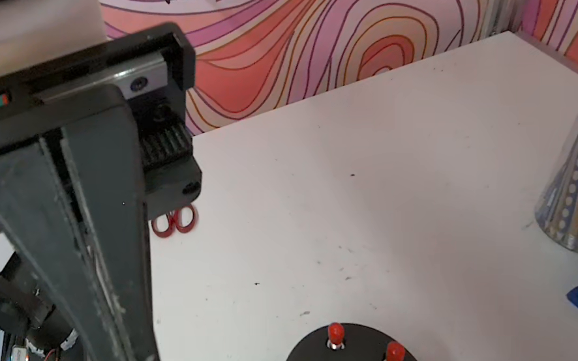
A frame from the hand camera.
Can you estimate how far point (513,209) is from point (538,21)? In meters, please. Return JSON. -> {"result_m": 0.367}
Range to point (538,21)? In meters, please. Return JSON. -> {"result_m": 0.817}
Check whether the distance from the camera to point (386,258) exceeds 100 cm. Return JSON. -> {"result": false}
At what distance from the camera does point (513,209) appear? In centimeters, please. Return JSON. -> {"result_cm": 59.7}
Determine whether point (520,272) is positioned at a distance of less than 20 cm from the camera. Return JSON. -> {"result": false}
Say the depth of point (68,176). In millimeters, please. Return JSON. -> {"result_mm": 115}
